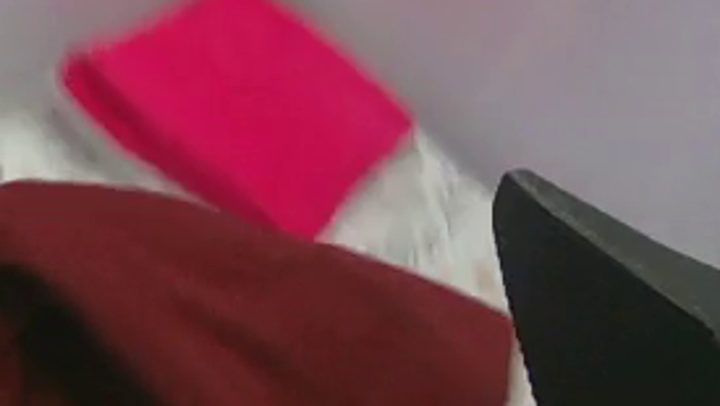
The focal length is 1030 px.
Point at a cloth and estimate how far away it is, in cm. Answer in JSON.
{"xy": [226, 95], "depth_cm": 79.6}
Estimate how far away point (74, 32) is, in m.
0.804
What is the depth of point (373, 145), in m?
0.816
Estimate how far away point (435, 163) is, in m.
0.905
